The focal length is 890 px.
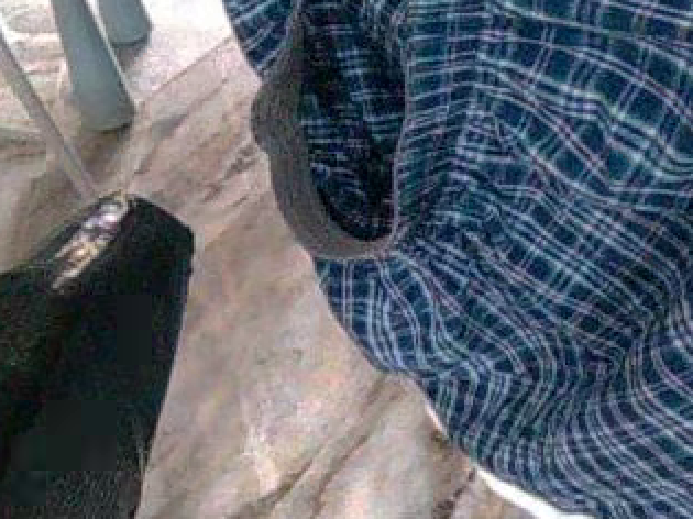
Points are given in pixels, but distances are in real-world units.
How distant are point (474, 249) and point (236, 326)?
714mm

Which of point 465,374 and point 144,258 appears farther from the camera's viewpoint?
point 465,374

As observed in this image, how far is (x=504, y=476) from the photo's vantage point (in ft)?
1.530

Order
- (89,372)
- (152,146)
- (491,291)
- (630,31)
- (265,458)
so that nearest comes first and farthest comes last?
(89,372)
(630,31)
(491,291)
(265,458)
(152,146)

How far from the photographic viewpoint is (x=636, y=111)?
0.981 feet

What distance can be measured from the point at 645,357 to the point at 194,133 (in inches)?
41.26

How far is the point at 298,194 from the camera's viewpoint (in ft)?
1.405

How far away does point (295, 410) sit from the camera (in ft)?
3.240

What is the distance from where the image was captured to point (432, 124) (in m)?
0.334

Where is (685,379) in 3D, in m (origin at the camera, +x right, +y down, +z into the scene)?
(0.131, 0.046, 0.341)

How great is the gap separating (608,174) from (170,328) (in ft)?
0.824

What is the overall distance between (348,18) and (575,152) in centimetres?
15.7

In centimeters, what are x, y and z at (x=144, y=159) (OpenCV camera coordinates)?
(-28.7, -14.4, 128.9)

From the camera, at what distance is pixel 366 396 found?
3.248 feet

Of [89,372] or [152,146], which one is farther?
[152,146]

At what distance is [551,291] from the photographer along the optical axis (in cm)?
37.4

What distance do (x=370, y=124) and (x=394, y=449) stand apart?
1.830 ft

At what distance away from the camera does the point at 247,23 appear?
0.458 m

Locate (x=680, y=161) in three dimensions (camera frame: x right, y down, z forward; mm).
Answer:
(115, -34, 300)

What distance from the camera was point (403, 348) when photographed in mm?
440

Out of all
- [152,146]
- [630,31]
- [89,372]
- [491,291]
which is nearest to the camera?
[89,372]

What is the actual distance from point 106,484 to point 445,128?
27.3cm

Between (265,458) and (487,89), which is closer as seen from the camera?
(487,89)
